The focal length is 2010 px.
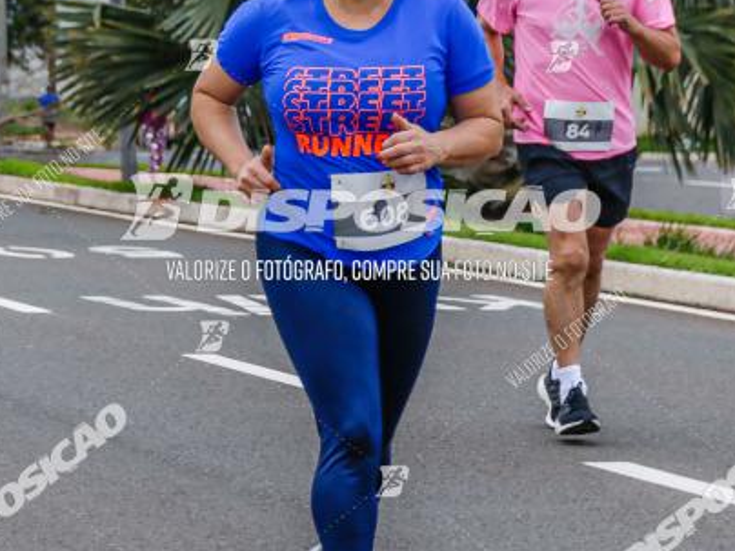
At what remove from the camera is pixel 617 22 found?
7.17 m

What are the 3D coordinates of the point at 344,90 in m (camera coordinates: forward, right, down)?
(4.62, -0.05, -0.43)

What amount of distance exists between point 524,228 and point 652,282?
3432 mm

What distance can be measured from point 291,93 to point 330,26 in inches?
7.6

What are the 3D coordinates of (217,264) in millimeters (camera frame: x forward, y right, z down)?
(13774, -1027, -75)

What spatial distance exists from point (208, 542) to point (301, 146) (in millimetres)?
1672

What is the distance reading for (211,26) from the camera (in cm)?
1447

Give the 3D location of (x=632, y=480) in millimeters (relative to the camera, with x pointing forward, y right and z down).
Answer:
(6709, 882, 685)

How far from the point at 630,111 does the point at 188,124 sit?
25.3ft

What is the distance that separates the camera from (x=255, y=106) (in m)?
14.7

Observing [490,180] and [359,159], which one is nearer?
[359,159]

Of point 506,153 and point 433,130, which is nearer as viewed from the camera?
point 433,130

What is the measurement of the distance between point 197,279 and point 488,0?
18.0 ft

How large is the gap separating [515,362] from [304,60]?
4886 millimetres

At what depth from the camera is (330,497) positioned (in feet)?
15.1

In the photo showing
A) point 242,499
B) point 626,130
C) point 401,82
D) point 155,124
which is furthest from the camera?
point 155,124

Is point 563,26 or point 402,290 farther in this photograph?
point 563,26

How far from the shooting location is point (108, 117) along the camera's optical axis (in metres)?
15.1

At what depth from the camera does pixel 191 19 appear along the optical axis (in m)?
14.6

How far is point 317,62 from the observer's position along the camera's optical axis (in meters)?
4.64

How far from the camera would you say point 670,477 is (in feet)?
22.1

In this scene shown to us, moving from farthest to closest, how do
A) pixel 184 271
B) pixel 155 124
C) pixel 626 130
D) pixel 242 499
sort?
pixel 155 124, pixel 184 271, pixel 626 130, pixel 242 499

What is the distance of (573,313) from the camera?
7.54 meters
